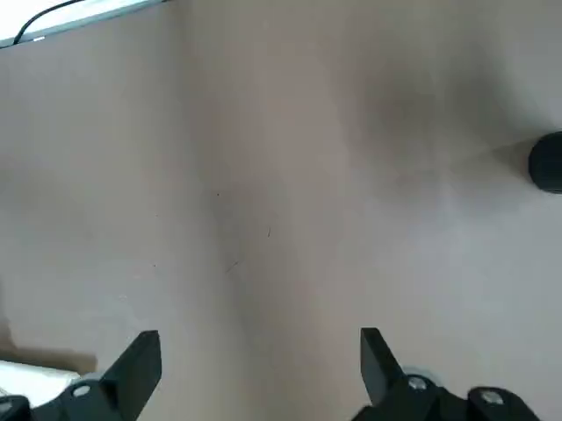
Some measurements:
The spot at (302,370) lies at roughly 557 mm from the camera.
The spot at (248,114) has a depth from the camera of 526 mm.
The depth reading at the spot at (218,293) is 550 mm.
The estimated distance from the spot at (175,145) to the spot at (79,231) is 210 mm.
